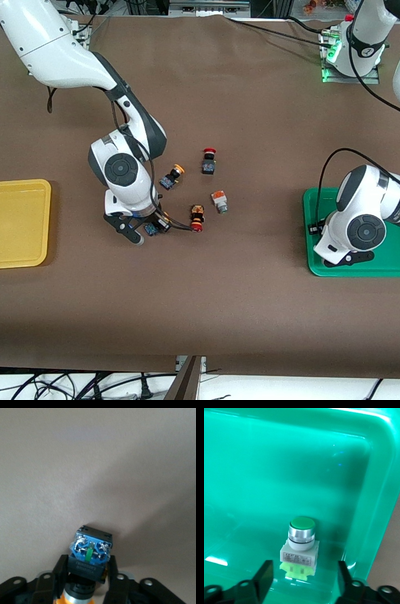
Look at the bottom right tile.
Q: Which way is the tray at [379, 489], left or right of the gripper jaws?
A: My answer: right.
